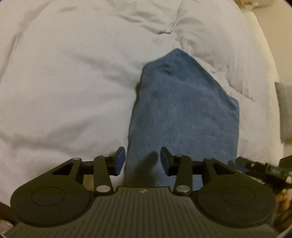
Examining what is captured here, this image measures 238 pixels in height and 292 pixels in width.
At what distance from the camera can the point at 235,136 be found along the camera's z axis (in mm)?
247

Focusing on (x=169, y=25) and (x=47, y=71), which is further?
(x=169, y=25)

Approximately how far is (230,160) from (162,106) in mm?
204

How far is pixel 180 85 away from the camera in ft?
0.654

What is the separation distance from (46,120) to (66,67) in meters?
0.068

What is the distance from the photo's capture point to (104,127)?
16.1cm

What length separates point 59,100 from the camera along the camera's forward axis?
132mm

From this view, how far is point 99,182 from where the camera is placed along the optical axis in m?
0.066

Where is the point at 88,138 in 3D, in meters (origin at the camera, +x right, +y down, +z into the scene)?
(-0.066, 0.022, 0.152)

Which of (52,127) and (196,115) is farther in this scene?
(196,115)

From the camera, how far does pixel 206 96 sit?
8.45 inches

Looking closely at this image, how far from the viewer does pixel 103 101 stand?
6.33 inches

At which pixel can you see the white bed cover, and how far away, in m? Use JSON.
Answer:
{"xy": [69, 77], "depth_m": 0.140}

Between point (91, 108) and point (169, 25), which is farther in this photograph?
point (169, 25)

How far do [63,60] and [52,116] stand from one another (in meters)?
0.072

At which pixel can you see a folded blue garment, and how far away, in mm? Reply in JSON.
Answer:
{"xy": [184, 113], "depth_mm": 202}

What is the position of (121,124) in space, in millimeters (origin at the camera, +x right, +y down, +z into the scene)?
(-29, 5, 173)

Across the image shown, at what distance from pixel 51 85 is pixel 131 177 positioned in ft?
0.502

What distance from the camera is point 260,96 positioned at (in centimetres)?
51.6
